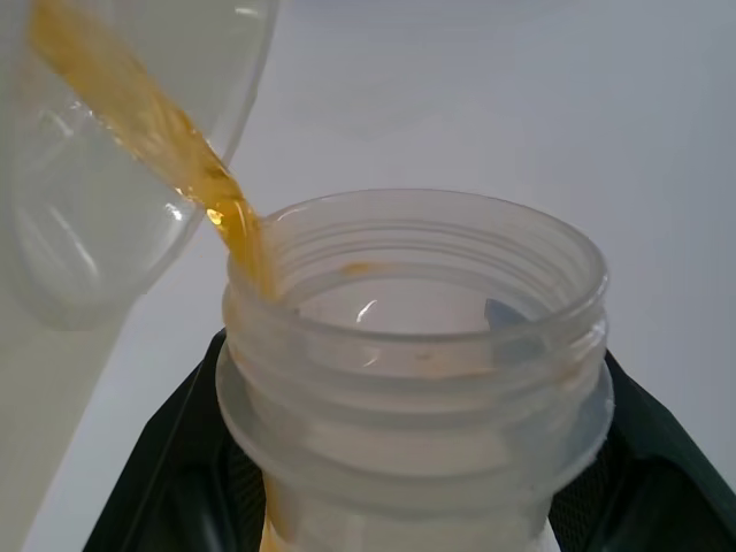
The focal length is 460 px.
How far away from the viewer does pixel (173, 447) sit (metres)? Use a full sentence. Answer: Relative to the camera, pixel (173, 447) sits at a depth of 0.062 m.
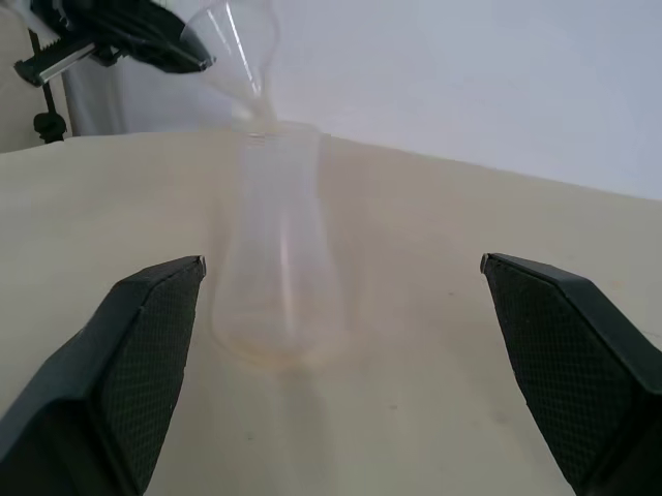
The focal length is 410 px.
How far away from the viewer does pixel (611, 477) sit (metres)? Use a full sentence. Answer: Relative to the camera, pixel (611, 477) sits at a depth of 0.061 m.
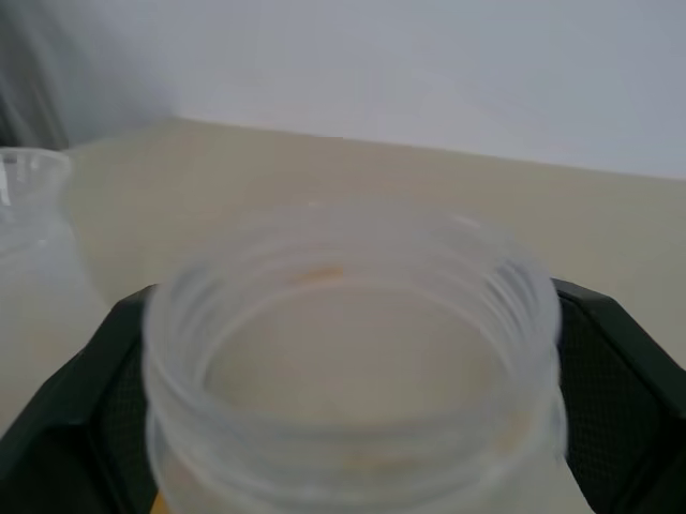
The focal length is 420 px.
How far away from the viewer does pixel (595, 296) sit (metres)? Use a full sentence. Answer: Relative to the camera, pixel (595, 296) sits at a depth of 0.077 m.
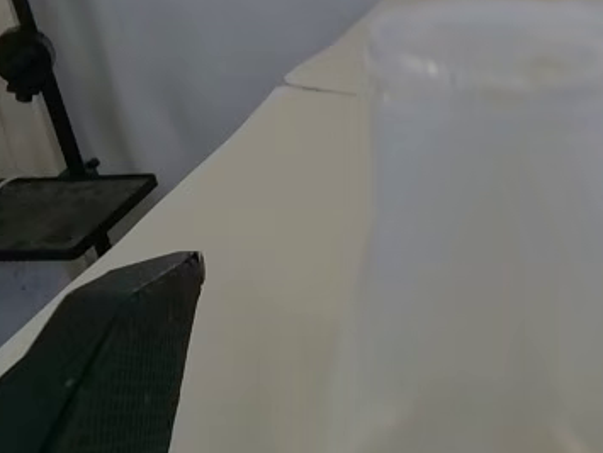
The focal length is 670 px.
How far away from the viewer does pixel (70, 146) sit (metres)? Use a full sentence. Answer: Relative to the camera, pixel (70, 146) sits at a depth of 0.968 m.
